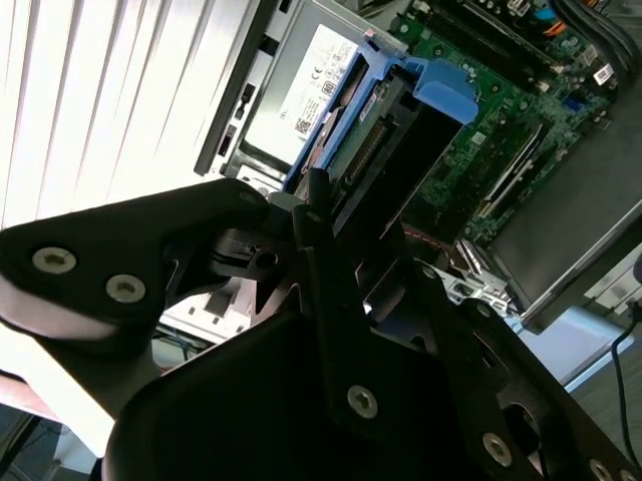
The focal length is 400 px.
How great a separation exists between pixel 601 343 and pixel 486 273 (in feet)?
1.09

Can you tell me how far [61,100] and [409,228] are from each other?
1.378ft

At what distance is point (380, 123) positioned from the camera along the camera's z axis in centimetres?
13.2

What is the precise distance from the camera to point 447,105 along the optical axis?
0.11 meters

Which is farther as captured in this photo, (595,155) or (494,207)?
(494,207)

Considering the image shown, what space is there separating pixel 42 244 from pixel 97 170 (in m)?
0.49

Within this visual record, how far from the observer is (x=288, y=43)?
27.6 cm

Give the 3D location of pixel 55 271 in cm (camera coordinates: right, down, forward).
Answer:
(-4.5, 0.6, 6.6)

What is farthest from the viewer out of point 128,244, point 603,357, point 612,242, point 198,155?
point 603,357

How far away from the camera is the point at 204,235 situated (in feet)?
0.31

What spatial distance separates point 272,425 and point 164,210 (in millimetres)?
53

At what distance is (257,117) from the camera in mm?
303

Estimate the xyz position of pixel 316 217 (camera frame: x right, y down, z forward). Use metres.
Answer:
(-0.001, -0.006, 0.116)

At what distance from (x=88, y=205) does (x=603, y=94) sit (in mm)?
626

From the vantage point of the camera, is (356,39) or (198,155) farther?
(198,155)

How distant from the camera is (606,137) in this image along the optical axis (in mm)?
412

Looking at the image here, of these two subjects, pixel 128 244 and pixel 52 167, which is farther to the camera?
pixel 52 167

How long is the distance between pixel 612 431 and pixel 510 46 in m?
2.45

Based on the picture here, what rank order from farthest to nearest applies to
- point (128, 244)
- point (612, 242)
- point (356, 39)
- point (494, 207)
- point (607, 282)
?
point (607, 282), point (494, 207), point (612, 242), point (356, 39), point (128, 244)

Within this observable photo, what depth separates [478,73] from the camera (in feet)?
1.35

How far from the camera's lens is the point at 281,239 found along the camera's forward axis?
112mm

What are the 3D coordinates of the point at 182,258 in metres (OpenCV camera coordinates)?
(-0.033, 0.005, 0.094)

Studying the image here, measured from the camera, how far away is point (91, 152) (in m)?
0.48
